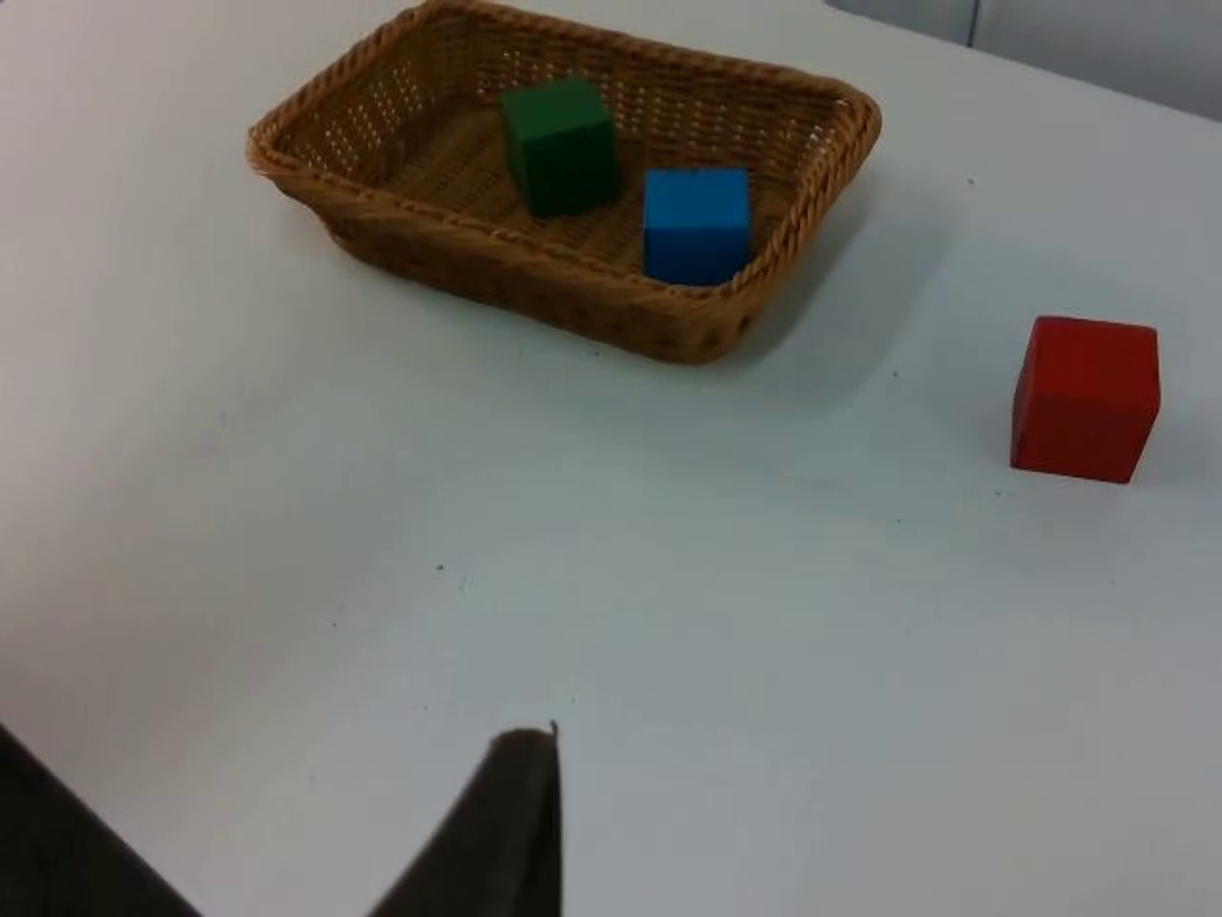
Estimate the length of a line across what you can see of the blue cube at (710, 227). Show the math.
True size ≈ 4.8 cm
Edge pixels: (644, 227), (749, 227)
Size in the image = 749 − 644 = 105 px
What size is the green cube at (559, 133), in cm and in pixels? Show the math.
True size ≈ 6.7 cm
Edge pixels: (553, 83), (569, 212)
Size in the image = √((569 − 553)² + (212 − 83)²) = 130 px
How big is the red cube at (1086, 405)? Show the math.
True size ≈ 6.6 cm
Edge pixels: (1077, 475), (1097, 322)
Size in the image = √((1097 − 1077)² + (475 − 322)²) = 154 px
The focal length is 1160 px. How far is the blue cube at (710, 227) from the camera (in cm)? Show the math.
Depth = focal length × true size / size in the image = 1160 × 4.8 / 105 = 53.0 cm
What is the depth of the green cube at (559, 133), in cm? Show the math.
Depth = focal length × true size / size in the image = 1160 × 6.7 / 130 = 59.8 cm
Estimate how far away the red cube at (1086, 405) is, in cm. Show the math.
Depth = focal length × true size / size in the image = 1160 × 6.6 / 154 = 49.7 cm
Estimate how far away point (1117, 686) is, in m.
0.441
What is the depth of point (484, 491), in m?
0.523
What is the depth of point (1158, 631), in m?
0.456
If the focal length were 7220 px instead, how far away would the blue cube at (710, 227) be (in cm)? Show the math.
Depth = focal length × true size / size in the image = 7220 × 4.8 / 105 = 330.1 cm
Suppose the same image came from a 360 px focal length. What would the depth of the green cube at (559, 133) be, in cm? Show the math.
Depth = focal length × true size / size in the image = 360 × 6.7 / 130 = 18.6 cm
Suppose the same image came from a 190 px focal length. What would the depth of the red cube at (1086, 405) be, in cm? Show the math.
Depth = focal length × true size / size in the image = 190 × 6.6 / 154 = 8.1 cm
